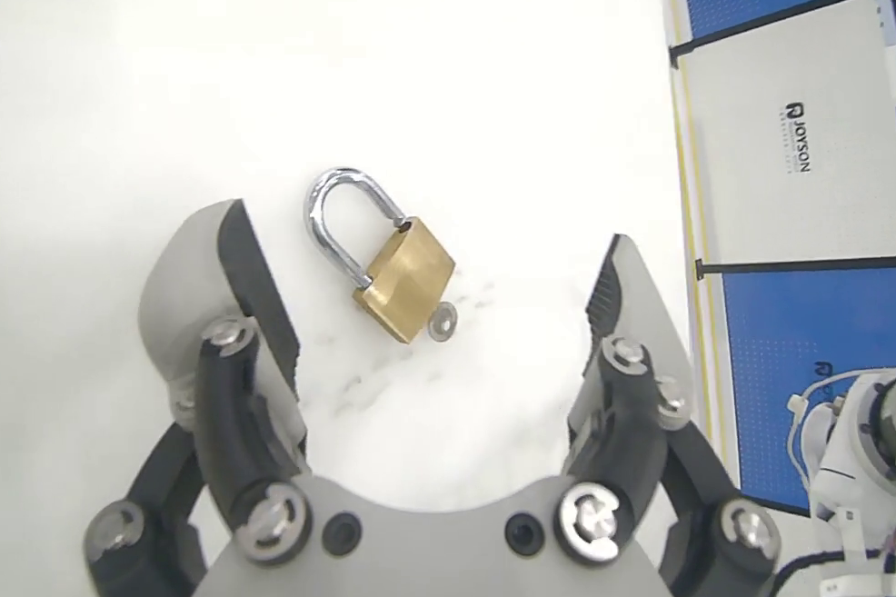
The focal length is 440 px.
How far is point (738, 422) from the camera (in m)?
2.66
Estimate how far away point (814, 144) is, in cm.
231.9
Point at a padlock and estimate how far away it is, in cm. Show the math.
Pixel: (400, 289)
Opposite edges: (354, 281), (424, 224)
Size in pixels = sqrt((424 - 354)^2 + (281 - 224)^2) = 90 px
Actual size: about 4.0 cm
Distance from the camera = focal length * actual size / size in pixels = 440 * 4.0 / 90 = 19.6 cm
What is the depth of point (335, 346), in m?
0.17
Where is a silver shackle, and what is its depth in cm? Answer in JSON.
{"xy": [339, 175], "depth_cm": 17.4}
